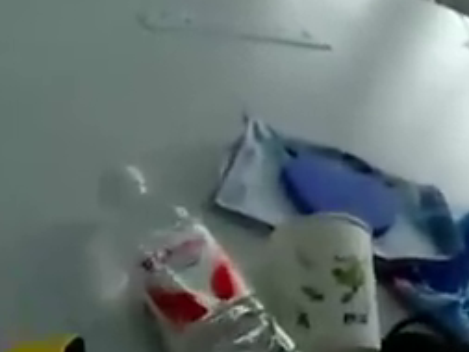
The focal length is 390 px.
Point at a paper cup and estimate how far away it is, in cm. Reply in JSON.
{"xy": [319, 265], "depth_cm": 22.1}
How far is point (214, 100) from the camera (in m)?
0.39
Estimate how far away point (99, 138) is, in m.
0.29
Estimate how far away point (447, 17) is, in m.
1.29
